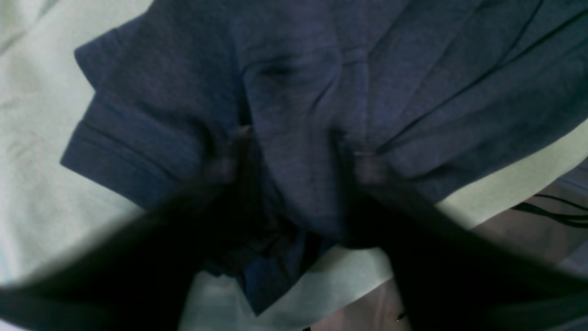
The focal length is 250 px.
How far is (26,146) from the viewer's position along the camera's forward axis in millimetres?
131

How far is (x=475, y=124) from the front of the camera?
5.15 inches

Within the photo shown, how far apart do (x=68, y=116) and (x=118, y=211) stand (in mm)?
57

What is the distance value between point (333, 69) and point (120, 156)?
106 millimetres

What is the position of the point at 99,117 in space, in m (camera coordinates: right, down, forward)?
(-0.089, -0.022, 0.110)

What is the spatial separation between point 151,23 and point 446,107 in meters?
0.146

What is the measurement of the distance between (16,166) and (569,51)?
29.8cm

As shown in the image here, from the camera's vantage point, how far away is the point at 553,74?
127 mm

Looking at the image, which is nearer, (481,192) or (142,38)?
(142,38)

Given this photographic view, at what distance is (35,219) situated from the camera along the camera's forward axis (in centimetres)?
14.1

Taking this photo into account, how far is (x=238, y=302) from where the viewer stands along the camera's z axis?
166 millimetres

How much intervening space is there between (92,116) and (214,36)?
6.5 cm

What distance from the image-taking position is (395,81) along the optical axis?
124mm

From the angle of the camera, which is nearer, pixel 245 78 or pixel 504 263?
pixel 504 263

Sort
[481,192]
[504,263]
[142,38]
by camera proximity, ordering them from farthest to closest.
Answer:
[481,192]
[142,38]
[504,263]

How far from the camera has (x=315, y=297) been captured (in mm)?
169

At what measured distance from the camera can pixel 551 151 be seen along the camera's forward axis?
149 millimetres

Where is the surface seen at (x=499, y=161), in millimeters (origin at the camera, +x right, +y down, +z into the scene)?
(109, -4, 135)

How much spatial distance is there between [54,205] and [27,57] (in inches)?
3.11

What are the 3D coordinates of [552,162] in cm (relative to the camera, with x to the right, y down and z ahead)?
(15.6, -0.4, 15.1)

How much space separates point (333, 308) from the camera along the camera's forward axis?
0.562ft

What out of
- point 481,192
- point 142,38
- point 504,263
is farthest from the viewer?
point 481,192

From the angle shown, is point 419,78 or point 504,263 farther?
point 419,78
